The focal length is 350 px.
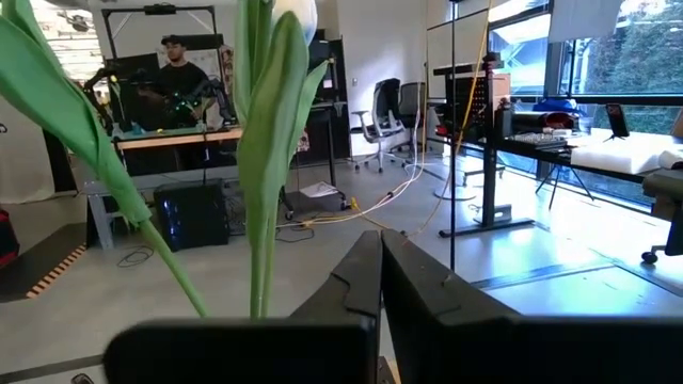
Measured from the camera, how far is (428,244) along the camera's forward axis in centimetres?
229.3

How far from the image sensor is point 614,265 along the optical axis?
1900mm

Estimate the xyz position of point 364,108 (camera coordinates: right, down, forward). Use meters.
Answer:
(0.331, -1.077, 4.535)

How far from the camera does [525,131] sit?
1.85 meters

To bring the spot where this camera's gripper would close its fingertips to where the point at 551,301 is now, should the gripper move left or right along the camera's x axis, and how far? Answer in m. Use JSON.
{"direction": "right", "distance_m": 1.011}

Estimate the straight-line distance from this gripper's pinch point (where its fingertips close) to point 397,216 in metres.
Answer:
2.75

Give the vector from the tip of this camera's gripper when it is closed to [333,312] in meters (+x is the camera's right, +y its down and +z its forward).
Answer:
(-0.012, 0.003, -0.049)

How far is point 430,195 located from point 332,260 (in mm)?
1406

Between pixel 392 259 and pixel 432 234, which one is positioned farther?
pixel 432 234

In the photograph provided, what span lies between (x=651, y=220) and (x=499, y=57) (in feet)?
5.79

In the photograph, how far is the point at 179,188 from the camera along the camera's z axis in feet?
8.35

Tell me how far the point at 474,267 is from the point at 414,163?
2316mm

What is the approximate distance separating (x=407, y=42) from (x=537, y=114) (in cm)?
289.2

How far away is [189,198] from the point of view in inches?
101.09

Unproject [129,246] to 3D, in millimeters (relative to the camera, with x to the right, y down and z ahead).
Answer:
(-1640, 443, 2686)

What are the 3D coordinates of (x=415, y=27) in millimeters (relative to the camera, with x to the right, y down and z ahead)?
(976, -2081, 4385)

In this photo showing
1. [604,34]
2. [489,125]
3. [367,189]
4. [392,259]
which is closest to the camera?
[392,259]

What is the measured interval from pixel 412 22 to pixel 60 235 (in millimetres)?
4436

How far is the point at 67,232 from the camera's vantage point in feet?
10.02

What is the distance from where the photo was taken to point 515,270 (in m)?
1.94

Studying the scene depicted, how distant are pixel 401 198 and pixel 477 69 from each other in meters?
1.64

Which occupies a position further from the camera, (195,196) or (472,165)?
(472,165)

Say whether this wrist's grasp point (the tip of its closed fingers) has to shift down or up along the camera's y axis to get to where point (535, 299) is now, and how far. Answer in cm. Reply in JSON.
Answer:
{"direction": "down", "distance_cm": 51.4}

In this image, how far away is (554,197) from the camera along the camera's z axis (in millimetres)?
2916

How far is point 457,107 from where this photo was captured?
1.84 metres

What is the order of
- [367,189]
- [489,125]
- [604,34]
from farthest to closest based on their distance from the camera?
[367,189] > [604,34] > [489,125]

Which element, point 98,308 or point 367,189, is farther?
point 367,189
